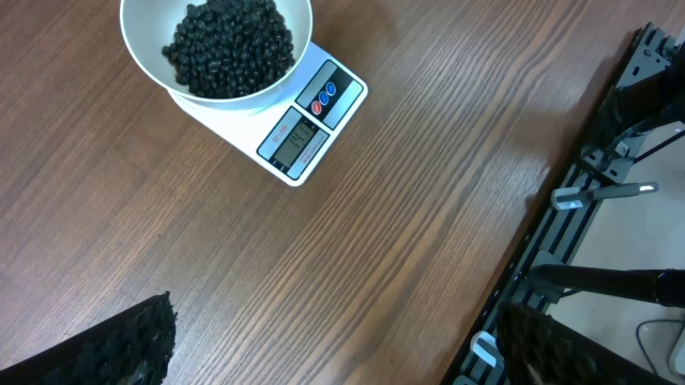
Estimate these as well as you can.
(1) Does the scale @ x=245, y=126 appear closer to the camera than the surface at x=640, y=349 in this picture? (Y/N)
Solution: Y.
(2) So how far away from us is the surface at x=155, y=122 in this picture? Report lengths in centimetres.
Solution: Approximately 38.9 cm.
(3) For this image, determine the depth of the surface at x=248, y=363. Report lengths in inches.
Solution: Approximately 14.6 in.
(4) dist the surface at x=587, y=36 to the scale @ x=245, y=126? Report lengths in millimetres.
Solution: Approximately 493 mm.
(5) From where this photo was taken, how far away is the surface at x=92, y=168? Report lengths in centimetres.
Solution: Approximately 37.3 cm.
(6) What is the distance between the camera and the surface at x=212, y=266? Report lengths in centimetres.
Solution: Approximately 37.8 cm.
